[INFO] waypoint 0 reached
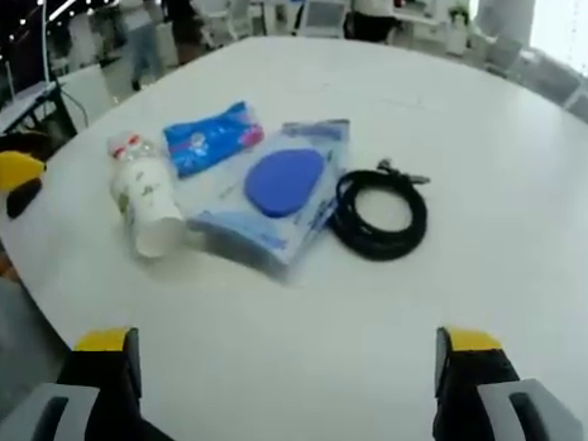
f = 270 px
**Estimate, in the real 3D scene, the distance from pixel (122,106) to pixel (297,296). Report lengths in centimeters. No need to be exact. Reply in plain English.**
roughly 64 centimetres

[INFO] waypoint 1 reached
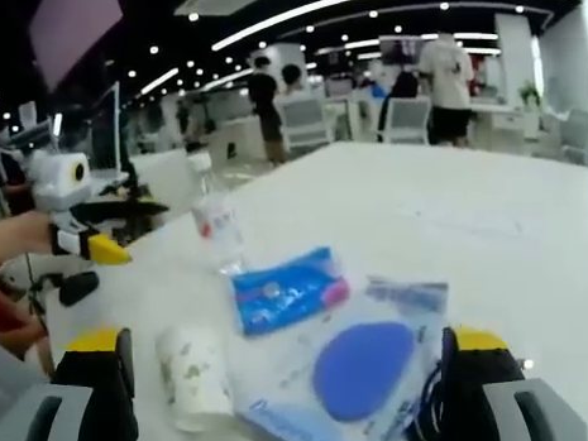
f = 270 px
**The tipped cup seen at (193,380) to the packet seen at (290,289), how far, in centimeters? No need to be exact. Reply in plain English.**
Looks like 16 centimetres.

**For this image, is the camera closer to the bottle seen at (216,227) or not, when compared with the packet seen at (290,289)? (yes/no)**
No.

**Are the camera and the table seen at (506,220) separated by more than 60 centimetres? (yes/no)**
No.

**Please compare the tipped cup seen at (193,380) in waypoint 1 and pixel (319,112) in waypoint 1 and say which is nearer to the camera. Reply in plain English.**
The tipped cup seen at (193,380) in waypoint 1 is the nearer one.

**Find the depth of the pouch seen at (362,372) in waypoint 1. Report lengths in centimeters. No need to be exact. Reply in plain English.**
20 centimetres.

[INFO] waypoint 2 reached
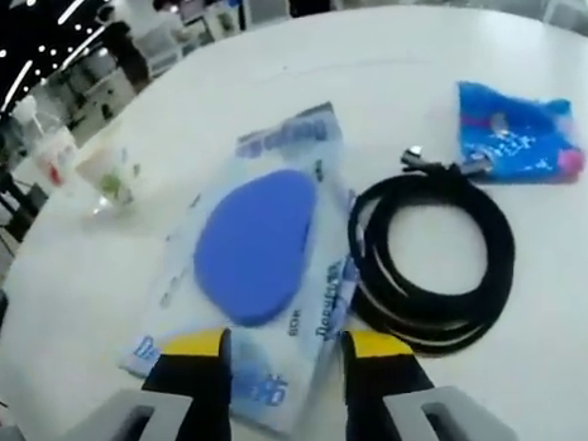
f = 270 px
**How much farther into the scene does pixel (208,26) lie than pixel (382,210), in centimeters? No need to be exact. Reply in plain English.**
Around 254 centimetres, I think.

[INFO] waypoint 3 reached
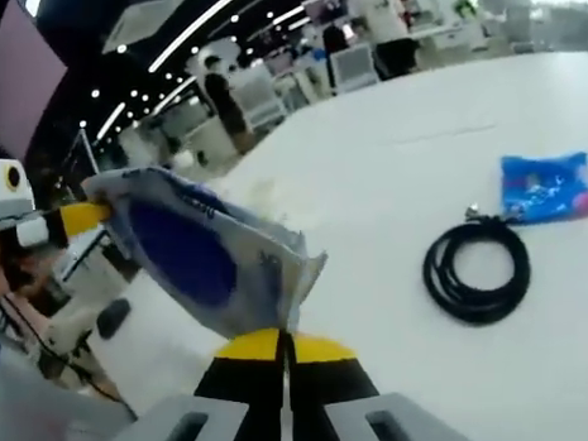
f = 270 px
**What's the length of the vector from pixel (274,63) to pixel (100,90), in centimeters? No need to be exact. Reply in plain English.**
The distance is about 327 centimetres.

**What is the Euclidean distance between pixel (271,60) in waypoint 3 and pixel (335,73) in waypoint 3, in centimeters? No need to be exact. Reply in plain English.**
Roughly 144 centimetres in a straight line.

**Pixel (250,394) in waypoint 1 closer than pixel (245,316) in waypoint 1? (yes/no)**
Yes.

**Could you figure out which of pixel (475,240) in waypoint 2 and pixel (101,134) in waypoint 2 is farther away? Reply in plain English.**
Pixel (101,134) in waypoint 2, it's more distant.

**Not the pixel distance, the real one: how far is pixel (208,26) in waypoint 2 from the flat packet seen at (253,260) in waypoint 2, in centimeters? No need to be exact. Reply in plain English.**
Around 373 centimetres, point to point.

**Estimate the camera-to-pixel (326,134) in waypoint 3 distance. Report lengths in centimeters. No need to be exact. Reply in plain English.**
Around 69 centimetres.

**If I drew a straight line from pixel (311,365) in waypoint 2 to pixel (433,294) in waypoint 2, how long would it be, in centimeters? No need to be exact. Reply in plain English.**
6 centimetres or so.

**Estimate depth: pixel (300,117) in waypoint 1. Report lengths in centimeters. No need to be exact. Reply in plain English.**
I'd say 283 centimetres.

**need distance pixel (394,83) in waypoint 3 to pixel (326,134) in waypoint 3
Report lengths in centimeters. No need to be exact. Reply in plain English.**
44 centimetres or so.

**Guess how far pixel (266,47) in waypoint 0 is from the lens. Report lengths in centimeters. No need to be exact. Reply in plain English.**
The camera is 81 centimetres from pixel (266,47) in waypoint 0.

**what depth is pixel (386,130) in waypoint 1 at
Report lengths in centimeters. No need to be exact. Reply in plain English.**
Approximately 216 centimetres.

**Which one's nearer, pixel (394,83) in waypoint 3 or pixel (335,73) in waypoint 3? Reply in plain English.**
Pixel (394,83) in waypoint 3 is the nearer one.

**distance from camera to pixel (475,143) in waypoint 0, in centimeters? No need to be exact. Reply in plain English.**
35 centimetres from the camera.

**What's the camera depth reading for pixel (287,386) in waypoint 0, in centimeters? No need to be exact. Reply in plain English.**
Around 16 centimetres.

